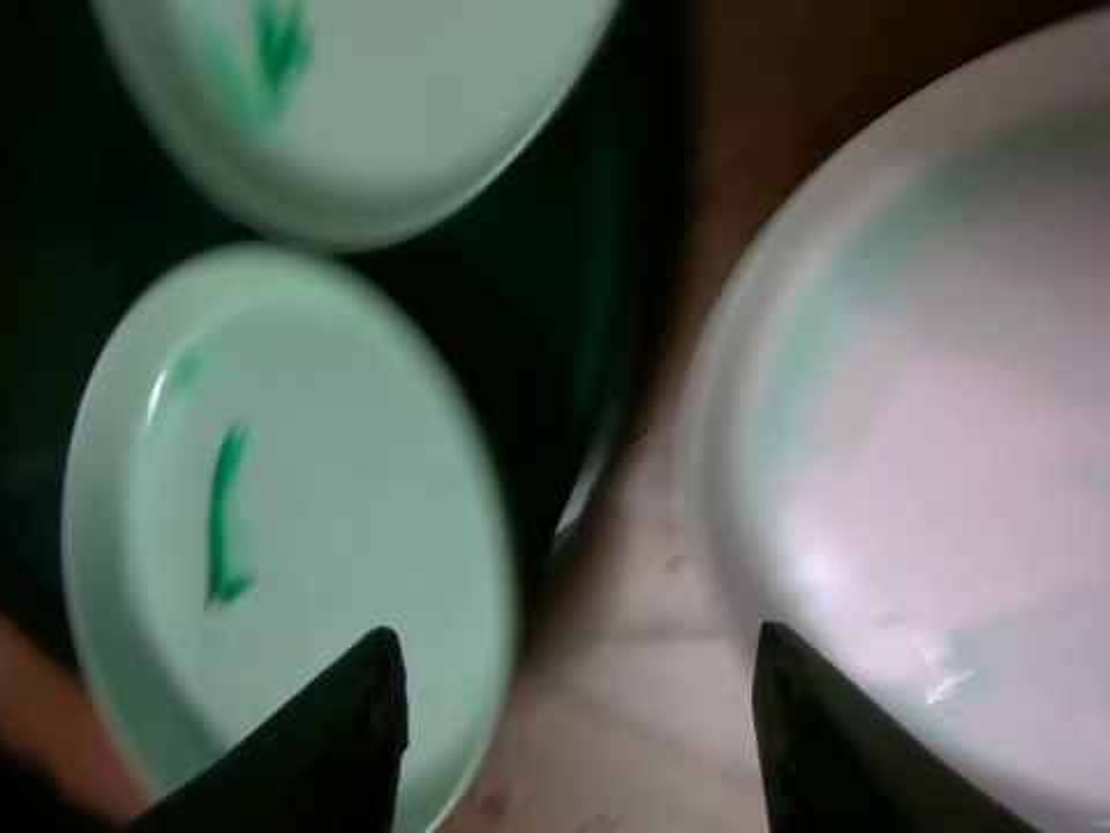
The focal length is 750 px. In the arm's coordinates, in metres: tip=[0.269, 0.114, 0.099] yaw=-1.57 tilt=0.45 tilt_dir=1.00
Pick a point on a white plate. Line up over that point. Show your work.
White plate: pixel (997, 450)
Where the gripper would land: (727, 474)
Gap right in the image ≈ 0.060 m
Gap up in the image ≈ 0.013 m
Image right, in the arm's axes = (cos(yaw), sin(yaw)) = (cos(-1.57), sin(-1.57)) = (0.001, -1.000)
Image up, in the arm's axes = (-sin(yaw), cos(yaw)) = (1.000, 0.001)
Move = gap right * image right + gap up * image up = 0.060 * (0.001, -1.000) + 0.013 * (1.000, 0.001) = (0.013, -0.060) m
New position = tip + move = (0.269, 0.114) + (0.013, -0.060) = (0.282, 0.054) m
Distance to move = sqrt(0.013^2 + (-0.060)^2) = 0.061 m
Already lined up (within 0.02 m)? 0.061 >= 0.02, so no
